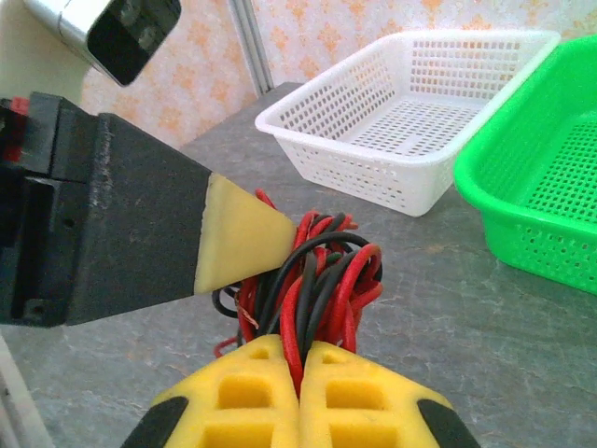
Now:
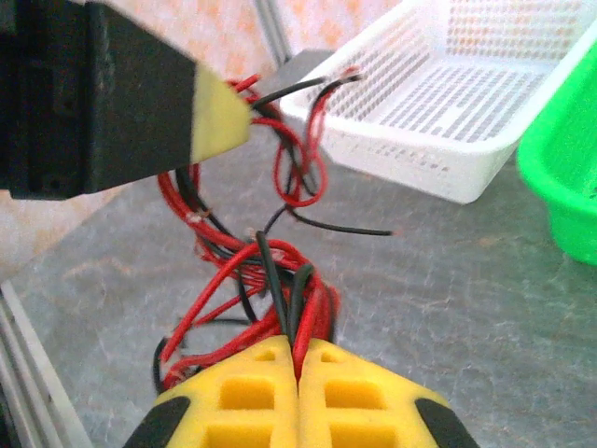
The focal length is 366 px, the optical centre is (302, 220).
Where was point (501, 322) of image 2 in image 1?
[440, 316]
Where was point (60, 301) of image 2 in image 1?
hidden
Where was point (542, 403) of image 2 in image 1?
[469, 384]
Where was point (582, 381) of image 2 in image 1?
[503, 364]
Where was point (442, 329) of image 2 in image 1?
[388, 322]
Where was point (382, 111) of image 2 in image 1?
[351, 136]
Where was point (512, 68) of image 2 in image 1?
[466, 105]
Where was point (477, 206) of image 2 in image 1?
[426, 220]
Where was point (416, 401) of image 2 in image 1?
on the gripper
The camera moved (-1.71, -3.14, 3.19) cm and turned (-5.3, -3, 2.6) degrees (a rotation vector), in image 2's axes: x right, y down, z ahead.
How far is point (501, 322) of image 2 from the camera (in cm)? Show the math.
Same point in image 1: (440, 316)
Lens distortion: small
Corrected for the turn = (440, 316) rotated by (5.3, 3, -2.6) degrees = (463, 275)
Parallax in y = 275 − 322 = -47 px
Pixels from centre = 275 − 220 = 55 px
Depth = (focal length × move down − pixels from centre × move ahead) ÷ parallax = (366 × (-3.14) − 55 × 3.19) ÷ (-47) = (-1149.24 − 175.45) ÷ (-47) = -1324.69 ÷ (-47) = 28.2 cm
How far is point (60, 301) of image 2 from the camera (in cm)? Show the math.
Same point in image 1: hidden, so can't triangulate
Estimated depth ≈ 47.0 cm
